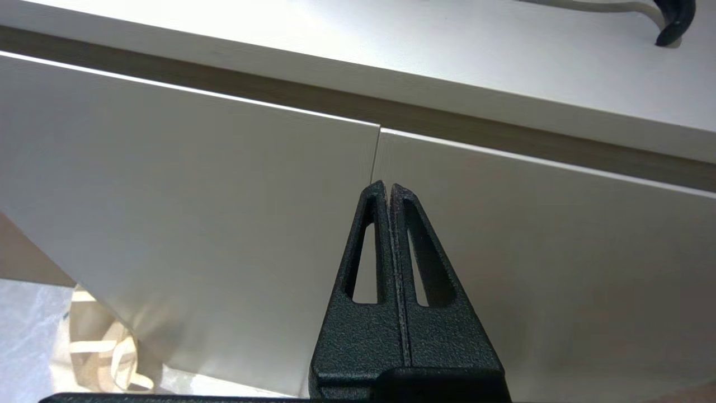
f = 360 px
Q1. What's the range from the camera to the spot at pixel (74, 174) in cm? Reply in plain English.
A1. Around 40.9 centimeters.

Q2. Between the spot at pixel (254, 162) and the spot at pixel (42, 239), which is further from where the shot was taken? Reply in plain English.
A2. The spot at pixel (42, 239), I'd say.

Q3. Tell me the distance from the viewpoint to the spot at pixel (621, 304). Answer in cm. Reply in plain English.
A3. Roughly 39.5 centimeters from the viewpoint.

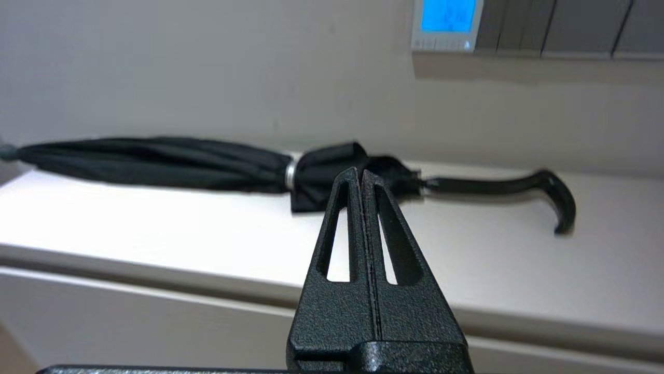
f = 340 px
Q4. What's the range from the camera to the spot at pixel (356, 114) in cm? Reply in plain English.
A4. Around 55.9 centimeters.

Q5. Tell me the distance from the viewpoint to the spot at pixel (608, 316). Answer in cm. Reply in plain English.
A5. Roughly 30.7 centimeters from the viewpoint.

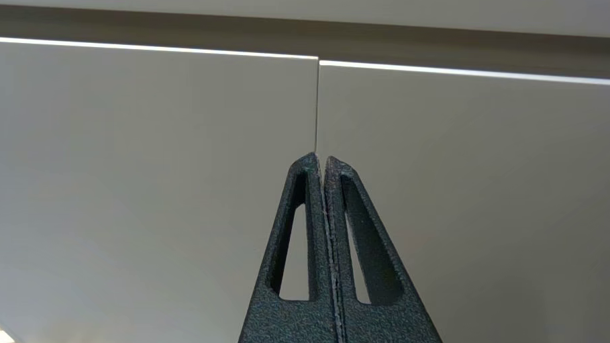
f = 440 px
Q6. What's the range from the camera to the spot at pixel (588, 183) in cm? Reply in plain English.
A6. Around 32.1 centimeters.

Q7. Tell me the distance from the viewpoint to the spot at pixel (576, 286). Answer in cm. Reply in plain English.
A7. Roughly 40.1 centimeters from the viewpoint.

